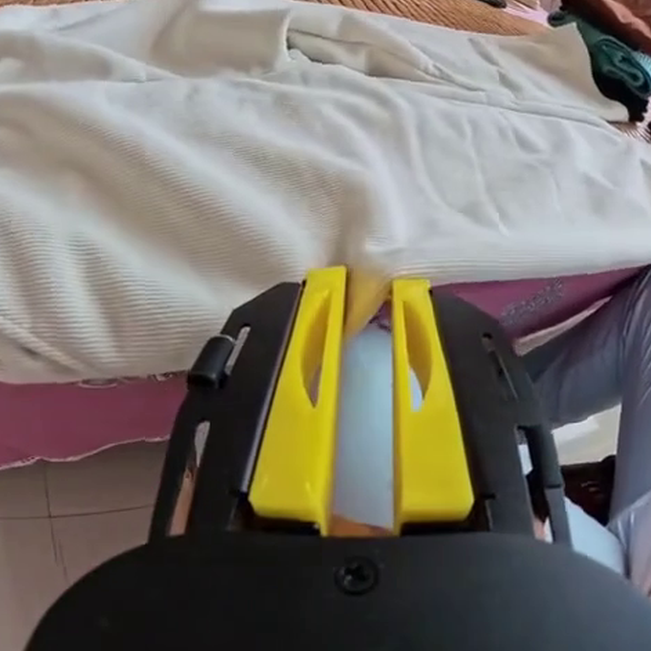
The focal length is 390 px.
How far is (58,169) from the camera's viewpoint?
0.202 meters

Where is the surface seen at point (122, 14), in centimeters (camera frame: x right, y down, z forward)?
(-20.9, -28.8, 27.1)

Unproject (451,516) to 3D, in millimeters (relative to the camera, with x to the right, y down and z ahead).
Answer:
(21, 34, 63)

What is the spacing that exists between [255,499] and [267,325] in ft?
0.151

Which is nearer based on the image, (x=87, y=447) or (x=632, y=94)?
(x=87, y=447)

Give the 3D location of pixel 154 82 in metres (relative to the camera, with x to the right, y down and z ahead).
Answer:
(-0.138, -0.181, 0.248)

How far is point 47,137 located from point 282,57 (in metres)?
0.212

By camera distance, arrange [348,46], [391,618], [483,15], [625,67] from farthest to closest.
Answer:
[483,15] > [625,67] > [348,46] > [391,618]

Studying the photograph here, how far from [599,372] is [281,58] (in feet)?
2.045

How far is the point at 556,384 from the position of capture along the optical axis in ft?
1.947

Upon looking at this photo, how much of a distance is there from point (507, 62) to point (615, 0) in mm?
482

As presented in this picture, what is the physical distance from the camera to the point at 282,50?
0.977 feet

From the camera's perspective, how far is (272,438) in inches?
3.02

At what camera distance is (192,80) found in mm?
257

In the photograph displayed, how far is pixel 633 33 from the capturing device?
497mm

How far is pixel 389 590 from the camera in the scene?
4.9cm

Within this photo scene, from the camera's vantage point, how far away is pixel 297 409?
0.268 feet

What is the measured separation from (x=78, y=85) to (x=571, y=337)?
0.731m

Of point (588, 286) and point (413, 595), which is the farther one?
point (588, 286)

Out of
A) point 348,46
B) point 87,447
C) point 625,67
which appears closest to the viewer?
point 348,46

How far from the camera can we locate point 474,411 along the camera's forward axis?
78 millimetres

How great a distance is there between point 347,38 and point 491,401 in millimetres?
406

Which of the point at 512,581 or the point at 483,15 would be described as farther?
the point at 483,15
